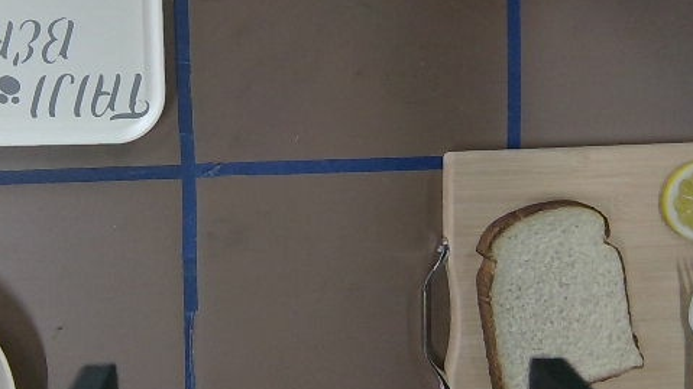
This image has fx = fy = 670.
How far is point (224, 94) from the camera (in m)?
0.47
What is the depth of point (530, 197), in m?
0.48
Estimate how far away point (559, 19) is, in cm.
48.6
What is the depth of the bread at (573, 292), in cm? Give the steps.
Actual size ~ 11.0 cm
Edge pixels: (479, 311), (625, 282)
Size in pixels = sqrt((625 - 479)**2 + (311 - 282)**2) = 149 px
Distance from the camera = focal length * actual size / size in pixels = 670 * 11.0 / 149 = 49.5 cm
